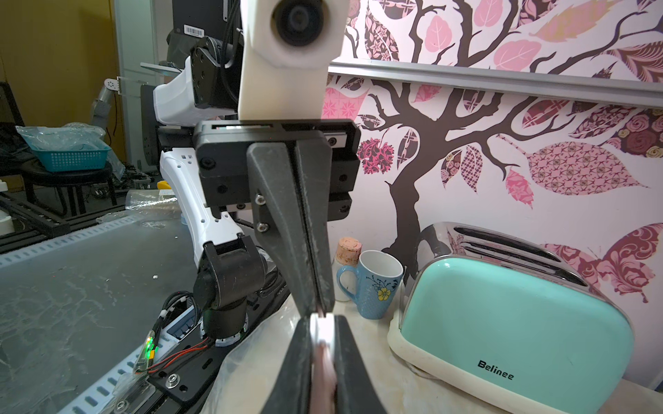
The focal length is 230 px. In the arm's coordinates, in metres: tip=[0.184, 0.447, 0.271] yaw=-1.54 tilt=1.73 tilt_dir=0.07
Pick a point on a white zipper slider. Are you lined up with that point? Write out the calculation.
White zipper slider: pixel (323, 327)
Spot straight below the gripper: (324, 331)
Offset right in the image ≈ -0.003 m
Offset up in the image ≈ -0.008 m
Image right, in the arm's axes = (cos(yaw), sin(yaw)) = (cos(-1.54), sin(-1.54)) = (0.031, -1.000)
Image up, in the arm's axes = (-sin(yaw), cos(yaw)) = (1.000, 0.031)
Move = offset right × image right + offset up × image up = -0.003 × (0.031, -1.000) + (-0.008) × (1.000, 0.031) = (-0.008, 0.003) m
Goal = tip + move = (0.184, 0.447) + (-0.008, 0.003) = (0.176, 0.450) m
Distance to move = √((-0.008)² + 0.003²) = 0.009 m
Lined up (within 0.02 m)? 0.009 < 0.02, so yes
